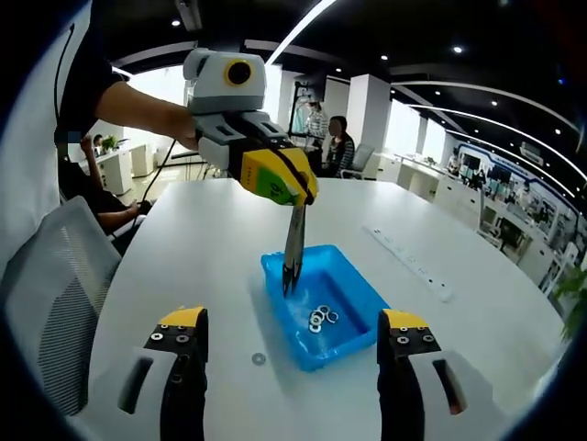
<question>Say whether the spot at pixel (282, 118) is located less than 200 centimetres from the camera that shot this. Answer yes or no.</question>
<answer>no</answer>
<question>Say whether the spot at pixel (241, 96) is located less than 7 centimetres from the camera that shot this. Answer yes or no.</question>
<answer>no</answer>
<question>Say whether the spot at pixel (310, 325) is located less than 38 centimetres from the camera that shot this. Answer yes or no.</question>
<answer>yes</answer>
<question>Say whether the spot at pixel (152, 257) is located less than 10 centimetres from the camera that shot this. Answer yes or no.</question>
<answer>no</answer>
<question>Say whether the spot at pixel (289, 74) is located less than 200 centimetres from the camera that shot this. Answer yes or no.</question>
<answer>no</answer>
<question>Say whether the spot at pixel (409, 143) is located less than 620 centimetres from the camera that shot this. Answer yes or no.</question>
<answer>yes</answer>
